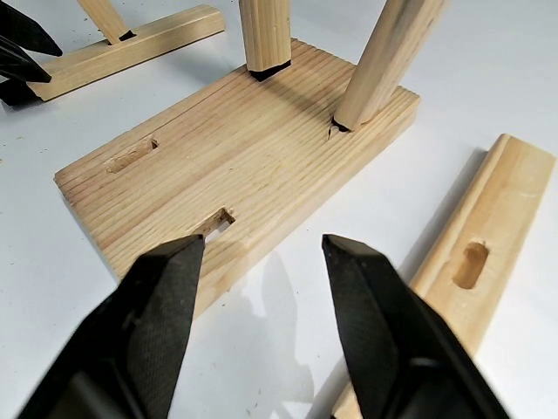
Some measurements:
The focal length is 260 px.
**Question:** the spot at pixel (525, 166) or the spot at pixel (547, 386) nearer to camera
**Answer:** the spot at pixel (547, 386)

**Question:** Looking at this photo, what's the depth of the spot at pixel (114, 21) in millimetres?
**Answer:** around 249 millimetres

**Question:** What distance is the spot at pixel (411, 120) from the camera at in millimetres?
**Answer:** around 203 millimetres

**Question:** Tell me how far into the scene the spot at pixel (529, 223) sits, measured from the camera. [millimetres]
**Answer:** around 141 millimetres

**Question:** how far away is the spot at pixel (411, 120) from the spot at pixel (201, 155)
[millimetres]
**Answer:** around 159 millimetres

